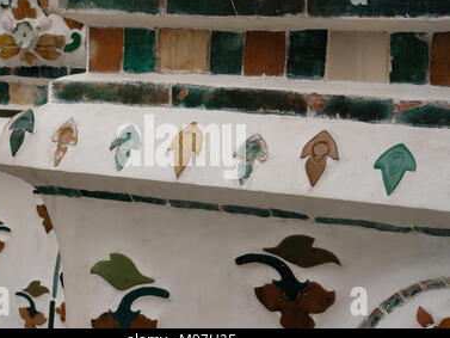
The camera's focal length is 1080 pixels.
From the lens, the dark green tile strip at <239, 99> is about 5.4 ft away.
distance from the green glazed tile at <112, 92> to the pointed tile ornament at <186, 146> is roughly 0.6 ft
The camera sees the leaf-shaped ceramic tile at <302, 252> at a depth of 5.4 ft.
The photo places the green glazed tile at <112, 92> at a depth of 5.7 ft.
